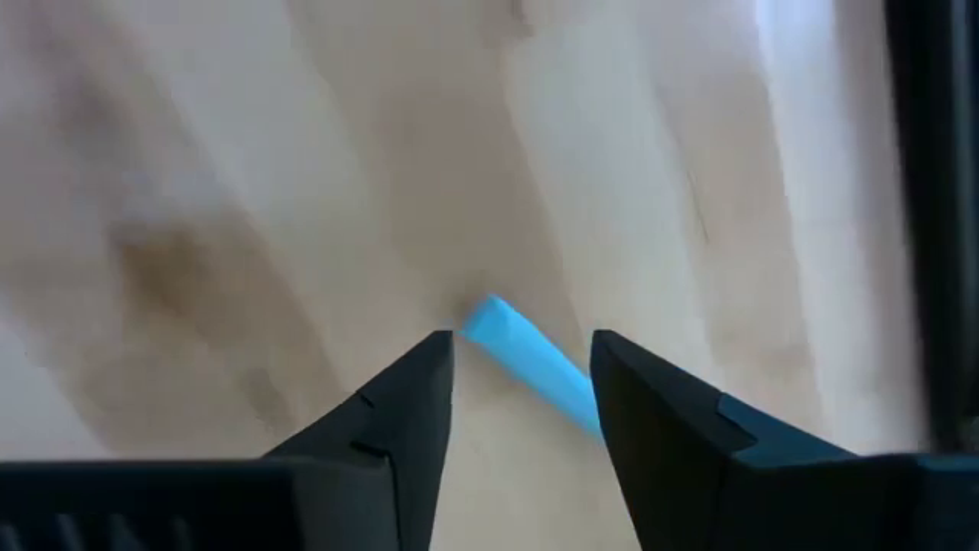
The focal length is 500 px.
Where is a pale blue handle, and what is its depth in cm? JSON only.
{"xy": [497, 328], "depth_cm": 15.2}
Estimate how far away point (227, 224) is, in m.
0.127
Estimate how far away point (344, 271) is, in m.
0.138
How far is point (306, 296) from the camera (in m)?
0.136
